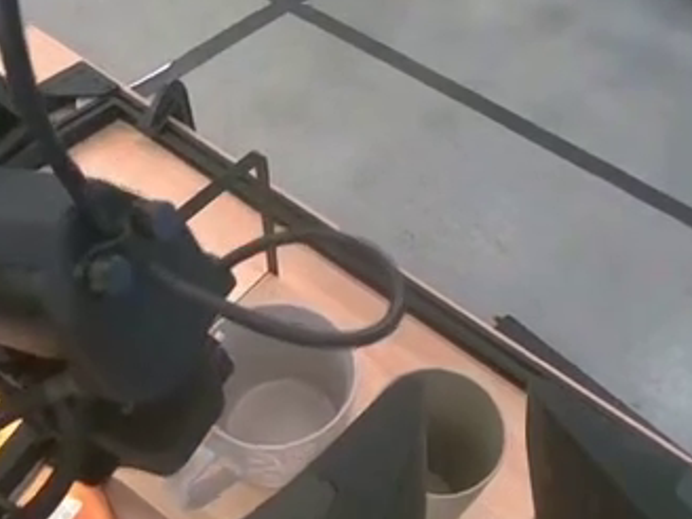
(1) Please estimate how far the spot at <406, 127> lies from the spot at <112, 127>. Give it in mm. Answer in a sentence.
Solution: From the spot at <406, 127> to the spot at <112, 127> it is 1504mm.
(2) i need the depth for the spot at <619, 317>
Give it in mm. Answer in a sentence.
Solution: The spot at <619, 317> appears at a camera distance of 1698mm.
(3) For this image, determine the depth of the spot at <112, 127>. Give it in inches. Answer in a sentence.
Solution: The distance from the camera to the spot at <112, 127> is 30.1in.
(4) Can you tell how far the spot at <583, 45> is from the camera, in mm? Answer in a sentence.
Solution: The spot at <583, 45> appears at a camera distance of 2521mm.
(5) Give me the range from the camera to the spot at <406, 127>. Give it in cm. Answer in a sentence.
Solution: The estimated depth of the spot at <406, 127> from the camera is 217.8cm.
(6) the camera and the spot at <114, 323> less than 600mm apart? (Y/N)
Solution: Y
